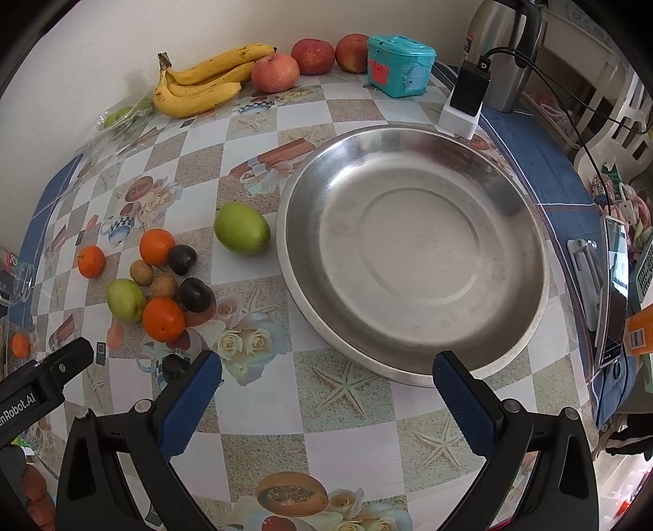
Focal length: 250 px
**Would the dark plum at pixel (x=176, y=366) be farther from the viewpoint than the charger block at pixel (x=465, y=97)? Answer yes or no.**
no

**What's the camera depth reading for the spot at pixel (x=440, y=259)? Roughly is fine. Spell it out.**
eight inches

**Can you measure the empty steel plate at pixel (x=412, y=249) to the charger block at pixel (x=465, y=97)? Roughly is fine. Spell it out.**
eight inches

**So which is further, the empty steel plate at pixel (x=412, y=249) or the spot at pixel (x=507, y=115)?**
the spot at pixel (x=507, y=115)

